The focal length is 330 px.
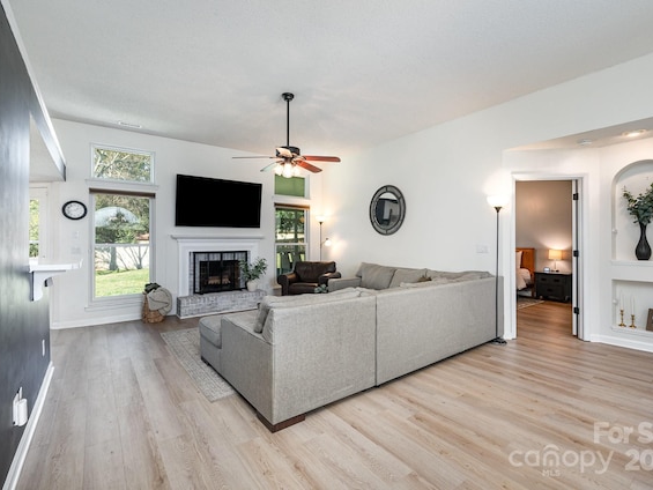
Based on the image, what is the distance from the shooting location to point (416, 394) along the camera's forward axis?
9.23 ft

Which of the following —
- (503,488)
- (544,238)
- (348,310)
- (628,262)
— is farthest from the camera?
(544,238)

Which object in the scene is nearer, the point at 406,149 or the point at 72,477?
the point at 72,477

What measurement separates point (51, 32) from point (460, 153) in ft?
15.6

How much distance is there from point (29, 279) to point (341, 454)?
240cm

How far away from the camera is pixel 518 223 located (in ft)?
24.1

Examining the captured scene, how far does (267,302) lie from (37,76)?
3.74 meters

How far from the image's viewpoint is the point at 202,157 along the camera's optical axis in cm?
629

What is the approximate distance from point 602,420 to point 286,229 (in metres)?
6.15

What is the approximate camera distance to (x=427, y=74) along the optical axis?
3515 millimetres

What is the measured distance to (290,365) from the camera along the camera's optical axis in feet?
7.66

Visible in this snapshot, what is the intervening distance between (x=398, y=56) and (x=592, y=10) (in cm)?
155

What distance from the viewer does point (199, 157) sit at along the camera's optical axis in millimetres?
6261

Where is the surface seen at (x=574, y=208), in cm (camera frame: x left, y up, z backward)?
(-340, 50, -432)

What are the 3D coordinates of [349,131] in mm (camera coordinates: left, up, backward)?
(-391, 1875, -5408)

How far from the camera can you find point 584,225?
4177mm

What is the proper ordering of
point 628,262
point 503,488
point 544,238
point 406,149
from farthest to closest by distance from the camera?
point 544,238
point 406,149
point 628,262
point 503,488

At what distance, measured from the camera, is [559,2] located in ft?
7.91

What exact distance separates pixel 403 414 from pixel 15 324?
2590mm

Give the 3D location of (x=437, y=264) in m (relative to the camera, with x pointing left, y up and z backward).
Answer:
(-1.76, -0.30, -5.12)

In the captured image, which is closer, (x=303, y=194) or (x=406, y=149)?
(x=406, y=149)

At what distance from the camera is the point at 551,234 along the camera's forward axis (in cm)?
679

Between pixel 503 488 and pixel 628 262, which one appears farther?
pixel 628 262
